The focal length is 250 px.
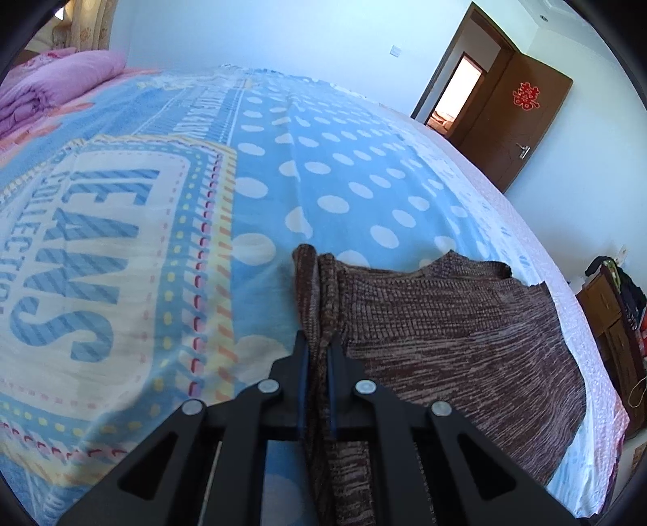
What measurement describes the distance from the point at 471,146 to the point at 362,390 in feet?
8.884

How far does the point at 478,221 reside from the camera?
32.6 centimetres

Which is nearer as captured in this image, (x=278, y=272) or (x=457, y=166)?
(x=278, y=272)

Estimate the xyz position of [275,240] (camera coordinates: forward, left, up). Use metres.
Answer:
(0.161, 0.027, 0.024)

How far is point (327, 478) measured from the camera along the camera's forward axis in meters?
0.076

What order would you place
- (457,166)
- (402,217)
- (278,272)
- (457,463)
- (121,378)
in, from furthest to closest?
(457,166)
(402,217)
(278,272)
(121,378)
(457,463)

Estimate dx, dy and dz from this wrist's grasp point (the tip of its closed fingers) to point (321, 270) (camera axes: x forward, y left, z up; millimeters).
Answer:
(8, -3, 38)

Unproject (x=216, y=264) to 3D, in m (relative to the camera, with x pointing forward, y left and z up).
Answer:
(0.133, 0.057, 0.007)

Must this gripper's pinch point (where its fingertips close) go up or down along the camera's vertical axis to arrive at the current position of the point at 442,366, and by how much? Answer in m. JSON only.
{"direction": "down", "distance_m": 0.021}

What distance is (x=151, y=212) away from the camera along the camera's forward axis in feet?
0.447

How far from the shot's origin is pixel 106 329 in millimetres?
87

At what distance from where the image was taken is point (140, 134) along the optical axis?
0.618ft

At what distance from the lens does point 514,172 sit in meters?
1.485

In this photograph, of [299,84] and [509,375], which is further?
[299,84]

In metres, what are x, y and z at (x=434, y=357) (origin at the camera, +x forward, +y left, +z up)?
(0.133, -0.073, -0.050)

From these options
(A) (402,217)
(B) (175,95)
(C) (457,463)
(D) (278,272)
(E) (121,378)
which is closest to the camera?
(C) (457,463)

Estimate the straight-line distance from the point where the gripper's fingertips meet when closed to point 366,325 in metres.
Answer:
0.029

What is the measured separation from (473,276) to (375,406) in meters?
0.192

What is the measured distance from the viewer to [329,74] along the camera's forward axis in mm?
1350

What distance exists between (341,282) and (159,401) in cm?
11.3

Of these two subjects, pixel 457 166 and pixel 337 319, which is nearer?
pixel 337 319

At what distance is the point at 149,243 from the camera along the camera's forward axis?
0.123 metres

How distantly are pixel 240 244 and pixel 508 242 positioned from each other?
449mm

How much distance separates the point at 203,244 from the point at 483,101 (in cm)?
283.2

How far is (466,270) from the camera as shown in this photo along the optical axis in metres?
0.201

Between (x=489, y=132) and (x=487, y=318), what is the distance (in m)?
2.519

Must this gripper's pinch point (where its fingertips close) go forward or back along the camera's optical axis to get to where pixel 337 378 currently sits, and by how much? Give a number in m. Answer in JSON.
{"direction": "back", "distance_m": 0.050}
